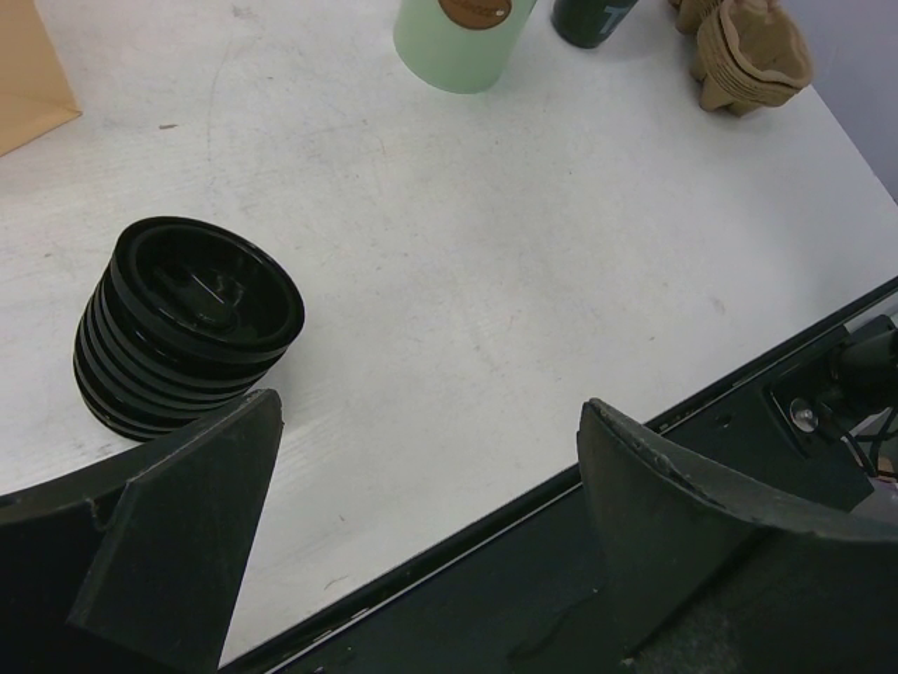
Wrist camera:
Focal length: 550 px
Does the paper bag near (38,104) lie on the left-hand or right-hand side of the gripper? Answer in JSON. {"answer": "left"}
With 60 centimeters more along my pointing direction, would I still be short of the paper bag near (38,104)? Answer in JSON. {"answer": false}
